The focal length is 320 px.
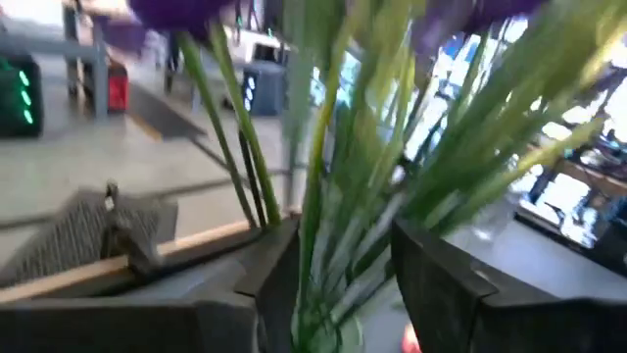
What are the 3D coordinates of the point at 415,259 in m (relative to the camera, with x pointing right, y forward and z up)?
(0.026, 0.083, -0.021)

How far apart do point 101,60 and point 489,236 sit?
2659 millimetres

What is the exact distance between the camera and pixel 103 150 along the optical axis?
204.8 cm

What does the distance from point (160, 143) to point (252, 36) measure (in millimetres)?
1574

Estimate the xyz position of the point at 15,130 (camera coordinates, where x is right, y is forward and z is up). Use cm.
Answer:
(-178.1, 185.5, 28.7)

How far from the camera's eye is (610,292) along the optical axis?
0.528 m

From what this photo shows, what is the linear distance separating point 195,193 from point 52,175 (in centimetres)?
73.6

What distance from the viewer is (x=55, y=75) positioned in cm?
241.0

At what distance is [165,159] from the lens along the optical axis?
7.155 ft

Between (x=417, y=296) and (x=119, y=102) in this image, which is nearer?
(x=417, y=296)

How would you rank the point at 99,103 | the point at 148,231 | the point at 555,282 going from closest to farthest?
the point at 555,282, the point at 148,231, the point at 99,103

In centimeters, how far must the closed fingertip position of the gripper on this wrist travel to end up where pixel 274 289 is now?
4.6

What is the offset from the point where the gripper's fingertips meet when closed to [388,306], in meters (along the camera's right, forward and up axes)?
(0.070, 0.245, -0.123)

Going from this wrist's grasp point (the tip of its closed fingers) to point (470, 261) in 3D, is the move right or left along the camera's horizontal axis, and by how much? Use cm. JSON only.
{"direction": "right", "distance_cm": 2.5}

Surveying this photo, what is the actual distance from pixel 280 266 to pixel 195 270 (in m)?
0.270

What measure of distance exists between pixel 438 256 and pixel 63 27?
3.000 metres

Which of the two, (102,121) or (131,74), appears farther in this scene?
(131,74)

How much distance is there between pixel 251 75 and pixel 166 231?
9.523 feet

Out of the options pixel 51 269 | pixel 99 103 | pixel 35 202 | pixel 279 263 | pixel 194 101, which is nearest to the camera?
pixel 279 263

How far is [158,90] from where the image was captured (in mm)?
3368

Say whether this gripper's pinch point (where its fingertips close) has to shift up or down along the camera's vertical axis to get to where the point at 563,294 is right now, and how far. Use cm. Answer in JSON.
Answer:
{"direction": "down", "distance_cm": 15.8}

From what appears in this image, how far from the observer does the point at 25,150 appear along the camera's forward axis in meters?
1.807

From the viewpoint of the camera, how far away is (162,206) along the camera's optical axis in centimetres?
83.0

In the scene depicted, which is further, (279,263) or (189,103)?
(189,103)

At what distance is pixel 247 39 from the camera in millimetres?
3228

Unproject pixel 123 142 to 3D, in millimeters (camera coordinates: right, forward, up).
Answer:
(-1357, 2217, 260)

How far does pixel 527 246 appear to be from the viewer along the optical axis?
60.2 cm
